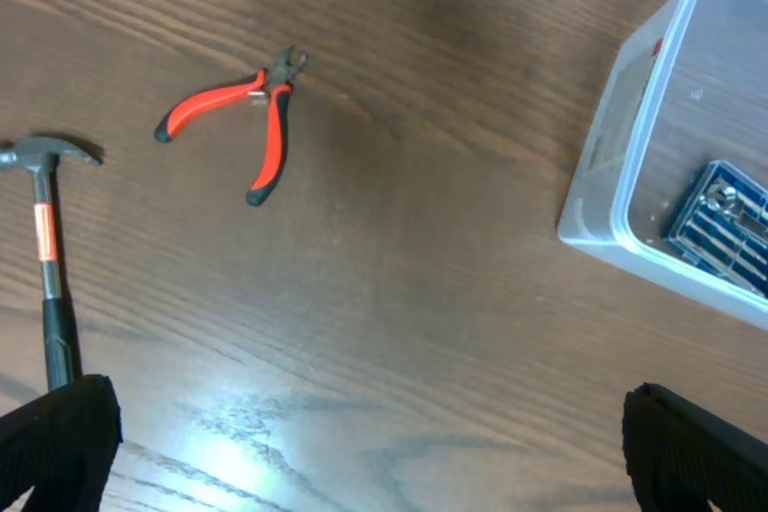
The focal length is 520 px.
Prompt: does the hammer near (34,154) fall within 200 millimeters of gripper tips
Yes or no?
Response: No

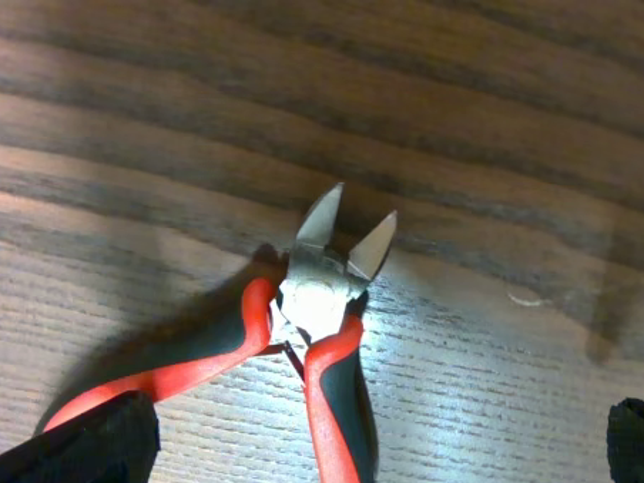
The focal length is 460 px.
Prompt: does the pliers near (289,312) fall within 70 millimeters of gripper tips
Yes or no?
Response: Yes

